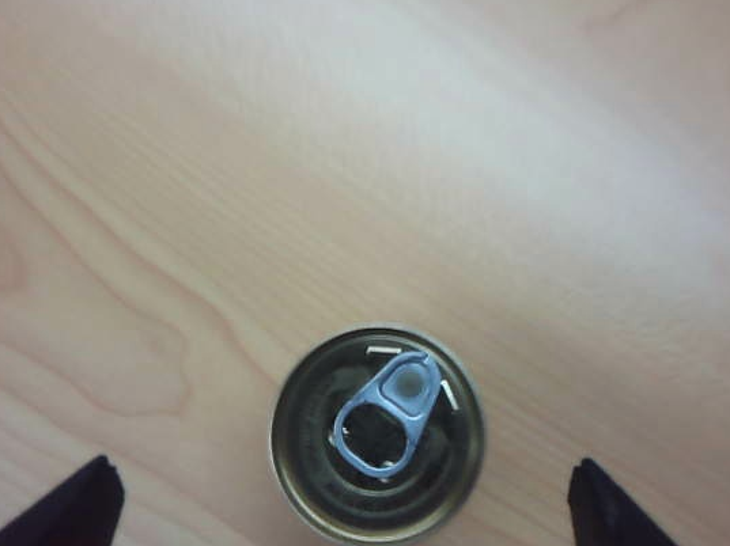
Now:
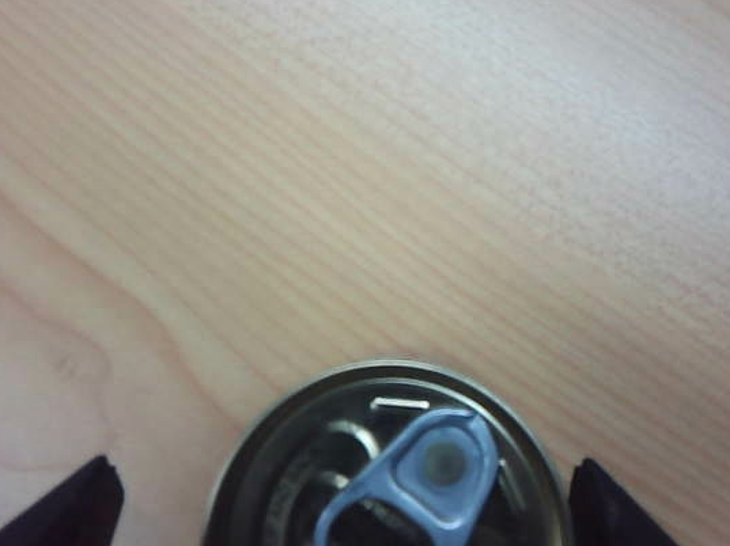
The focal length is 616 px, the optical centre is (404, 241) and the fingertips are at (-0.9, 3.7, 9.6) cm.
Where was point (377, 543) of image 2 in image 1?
[371, 430]
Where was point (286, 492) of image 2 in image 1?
[313, 399]
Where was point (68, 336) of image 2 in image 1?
[158, 324]
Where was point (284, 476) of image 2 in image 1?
[313, 390]
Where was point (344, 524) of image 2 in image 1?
[352, 419]
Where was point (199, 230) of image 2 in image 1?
[248, 256]
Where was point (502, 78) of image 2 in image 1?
[445, 155]
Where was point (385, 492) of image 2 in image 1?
[376, 399]
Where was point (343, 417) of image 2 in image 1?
[350, 360]
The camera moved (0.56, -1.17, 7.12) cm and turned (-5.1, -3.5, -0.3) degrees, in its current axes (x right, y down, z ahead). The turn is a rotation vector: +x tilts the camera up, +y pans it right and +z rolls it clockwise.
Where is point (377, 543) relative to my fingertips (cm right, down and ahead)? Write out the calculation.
In image 1: (371, 430)
Lens distortion: small
Without the rotation = (371, 430) rotated by (5.1, 3.5, 0.3) degrees = (408, 371)
Parallax in y = 371 - 543 = -172 px
Pixels from centre = 371 - 241 = 130 px
Depth = (focal length * move down - pixels from centre * move ahead) / parallax = (616 * (-1.17) - 130 * 7.12) / (-172) = (-720.72 - 925.6) / (-172) = -1646.32 / (-172) = 9.6 cm
Right of the camera = (x - centre x) * depth / focal length = (377 - 404) * 9.6 / 616 = -0.4 cm
Down from the camera = (y - centre y) * depth / focal length = (543 - 241) * 9.6 / 616 = 4.7 cm
From the fingertips = (right, down, depth) - fingertips = (-0.4, 4.7, 9.6) - (-0.9, 3.7, 9.6) = (0.5, 1.0, 0.0) cm
Between the fingers? yes
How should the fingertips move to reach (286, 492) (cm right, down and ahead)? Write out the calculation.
In image 1: (313, 399)
Lens distortion: small
Without the rotation = (313, 399) rotated by (5.1, 3.5, 0.3) degrees = (352, 340)
Parallax in y = 340 - 492 = -152 px
Pixels from centre = 340 - 241 = 99 px
Depth = (focal length * move down - pixels from centre * move ahead) / parallax = (616 * (-1.17) - 99 * 7.12) / (-152) = (-720.72 - 704.88) / (-152) = -1425.6 / (-152) = 9.4 cm
Right of the camera = (x - centre x) * depth / focal length = (286 - 404) * 9.4 / 616 = -1.8 cm
Down from the camera = (y - centre y) * depth / focal length = (492 - 241) * 9.4 / 616 = 3.8 cm
From the fingertips = (right, down, depth) - fingertips = (-1.8, 3.8, 9.4) - (-0.9, 3.7, 9.6) = (-0.9, 0.1, -0.2) cm
Between the fingers? yes
